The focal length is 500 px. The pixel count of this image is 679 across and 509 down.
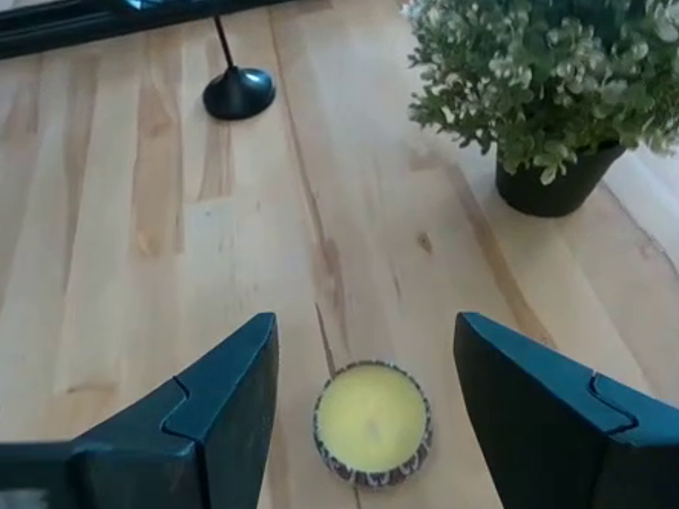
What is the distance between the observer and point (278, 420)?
290 mm

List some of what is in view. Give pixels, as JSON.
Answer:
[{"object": "small yellow candle tin", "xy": [371, 420]}]

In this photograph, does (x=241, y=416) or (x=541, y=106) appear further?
(x=541, y=106)

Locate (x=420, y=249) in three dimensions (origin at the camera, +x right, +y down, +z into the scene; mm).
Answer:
(57, -4, 353)

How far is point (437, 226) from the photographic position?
364 millimetres

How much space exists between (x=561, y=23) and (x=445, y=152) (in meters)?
0.186

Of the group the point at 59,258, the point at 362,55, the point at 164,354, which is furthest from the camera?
the point at 362,55

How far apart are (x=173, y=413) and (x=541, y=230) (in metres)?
0.336

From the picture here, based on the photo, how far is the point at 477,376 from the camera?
10.1cm

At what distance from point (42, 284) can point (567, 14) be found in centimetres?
37.2

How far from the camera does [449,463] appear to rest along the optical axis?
10.58 inches

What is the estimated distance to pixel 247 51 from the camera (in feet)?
1.697

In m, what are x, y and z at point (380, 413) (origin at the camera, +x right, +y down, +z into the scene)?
(0.023, 0.090, 0.284)

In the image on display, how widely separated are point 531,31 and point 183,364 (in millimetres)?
268

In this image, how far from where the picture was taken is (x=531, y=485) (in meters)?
0.080

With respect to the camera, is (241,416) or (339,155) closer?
(241,416)

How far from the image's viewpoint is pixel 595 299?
1.048 feet

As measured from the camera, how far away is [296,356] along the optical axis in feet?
1.026
